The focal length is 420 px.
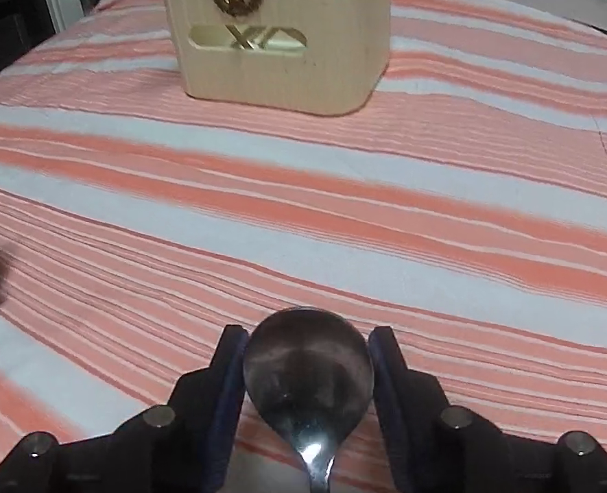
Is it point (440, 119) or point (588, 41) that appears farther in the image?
point (588, 41)

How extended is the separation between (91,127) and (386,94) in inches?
9.29

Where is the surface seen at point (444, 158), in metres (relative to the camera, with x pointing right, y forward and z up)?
(0.086, 0.242, 0.053)

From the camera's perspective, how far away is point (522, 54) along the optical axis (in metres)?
0.34

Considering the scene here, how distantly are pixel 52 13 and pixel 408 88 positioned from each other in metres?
0.78

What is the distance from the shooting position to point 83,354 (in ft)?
0.56

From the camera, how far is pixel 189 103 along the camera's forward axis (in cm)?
31.0

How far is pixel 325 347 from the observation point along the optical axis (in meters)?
0.09

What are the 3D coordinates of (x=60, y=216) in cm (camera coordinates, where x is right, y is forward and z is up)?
(-15.4, 23.5, 1.7)

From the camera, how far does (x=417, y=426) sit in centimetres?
7.6

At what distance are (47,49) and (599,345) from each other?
2.239 feet

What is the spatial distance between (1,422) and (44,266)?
95mm

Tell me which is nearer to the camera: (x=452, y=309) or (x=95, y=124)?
(x=452, y=309)

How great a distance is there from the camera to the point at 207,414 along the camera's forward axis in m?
0.08

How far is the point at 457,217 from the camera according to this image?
210 millimetres

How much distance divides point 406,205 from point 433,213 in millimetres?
15

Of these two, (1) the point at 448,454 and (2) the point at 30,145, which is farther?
(2) the point at 30,145

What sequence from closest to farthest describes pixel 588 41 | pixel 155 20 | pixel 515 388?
pixel 515 388 < pixel 588 41 < pixel 155 20

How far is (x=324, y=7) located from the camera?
227mm

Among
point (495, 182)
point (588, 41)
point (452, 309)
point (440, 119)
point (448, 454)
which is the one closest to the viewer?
point (448, 454)

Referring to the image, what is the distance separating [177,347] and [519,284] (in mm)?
159

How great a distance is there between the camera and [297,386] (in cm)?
8.8

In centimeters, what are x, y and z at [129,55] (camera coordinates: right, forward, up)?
(-19.1, 39.6, 20.6)
